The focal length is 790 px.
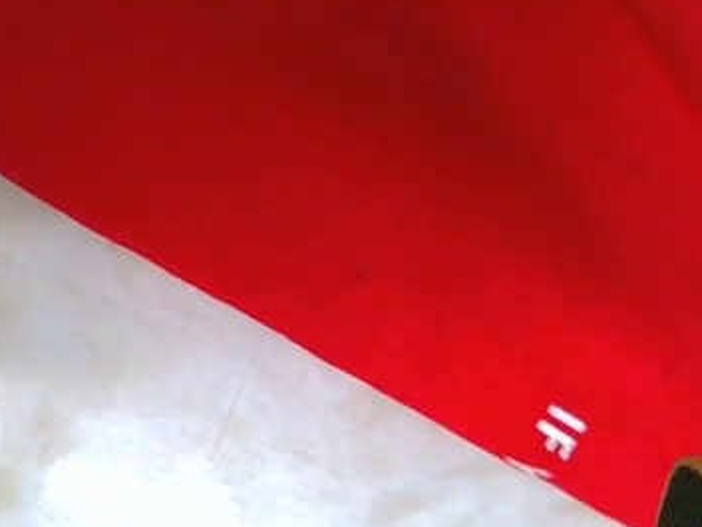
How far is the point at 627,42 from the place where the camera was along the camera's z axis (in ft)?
0.507

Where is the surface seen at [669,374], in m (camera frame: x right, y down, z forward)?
(0.065, 0.023, 0.171)

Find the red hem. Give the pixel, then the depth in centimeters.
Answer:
[396,20], 14.7 centimeters

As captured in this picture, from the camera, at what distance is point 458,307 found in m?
0.159

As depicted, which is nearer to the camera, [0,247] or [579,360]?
[0,247]

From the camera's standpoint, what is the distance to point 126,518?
6.16 inches

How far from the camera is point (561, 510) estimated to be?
17.7 centimetres

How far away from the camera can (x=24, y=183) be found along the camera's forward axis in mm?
138

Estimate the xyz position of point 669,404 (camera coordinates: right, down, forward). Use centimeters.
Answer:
(6.5, 2.9, 17.2)

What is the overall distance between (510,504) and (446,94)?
8.8 cm

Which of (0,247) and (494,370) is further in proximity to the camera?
(494,370)

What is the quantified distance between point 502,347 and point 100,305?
0.262ft

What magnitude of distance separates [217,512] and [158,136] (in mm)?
77

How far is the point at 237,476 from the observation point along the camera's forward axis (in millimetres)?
160

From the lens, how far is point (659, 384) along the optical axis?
0.171 meters

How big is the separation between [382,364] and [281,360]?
20 millimetres

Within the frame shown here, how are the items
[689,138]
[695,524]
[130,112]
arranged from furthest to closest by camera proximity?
[689,138]
[130,112]
[695,524]

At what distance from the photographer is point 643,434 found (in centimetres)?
17.2
